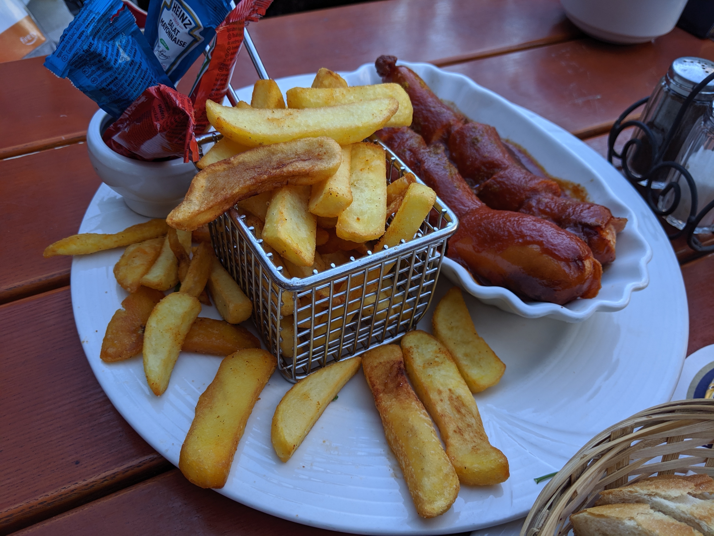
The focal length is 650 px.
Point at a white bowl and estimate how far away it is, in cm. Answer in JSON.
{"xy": [558, 167], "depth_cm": 41.1}
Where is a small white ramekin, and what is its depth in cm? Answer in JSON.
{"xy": [138, 174], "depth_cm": 32.6}
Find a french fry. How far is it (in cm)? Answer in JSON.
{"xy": [303, 121], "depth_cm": 29.2}
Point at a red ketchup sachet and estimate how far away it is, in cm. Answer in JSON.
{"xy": [156, 126], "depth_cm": 29.6}
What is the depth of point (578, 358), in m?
0.336
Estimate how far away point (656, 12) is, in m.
0.522
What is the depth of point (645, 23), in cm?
53.5
